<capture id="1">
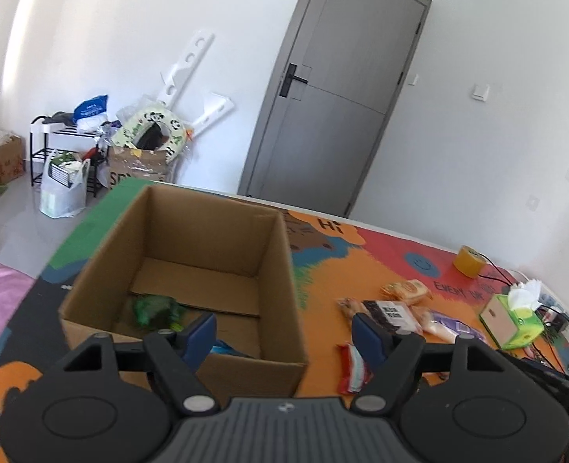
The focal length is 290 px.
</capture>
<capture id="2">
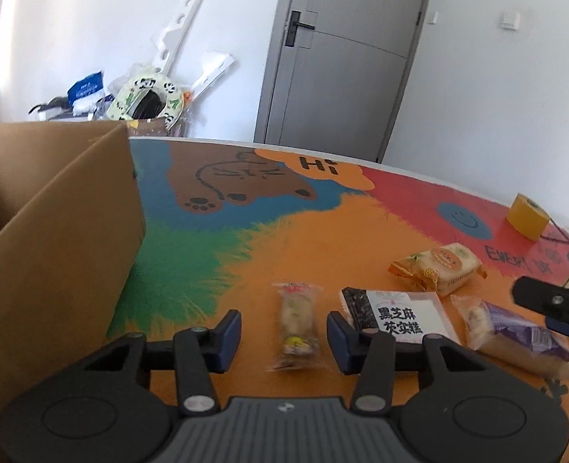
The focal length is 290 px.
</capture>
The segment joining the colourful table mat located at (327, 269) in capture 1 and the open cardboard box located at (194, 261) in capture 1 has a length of 20.8 cm.
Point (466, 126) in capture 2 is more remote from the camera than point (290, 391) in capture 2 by 90.5 cm.
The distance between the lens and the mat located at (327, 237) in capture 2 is 25.6 cm.
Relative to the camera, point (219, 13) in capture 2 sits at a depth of 129.3 cm.
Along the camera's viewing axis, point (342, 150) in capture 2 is 186.6 cm out.
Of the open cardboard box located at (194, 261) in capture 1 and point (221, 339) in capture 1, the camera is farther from the open cardboard box located at (194, 261) in capture 1.
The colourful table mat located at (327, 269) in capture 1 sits 45.1 cm from the camera.
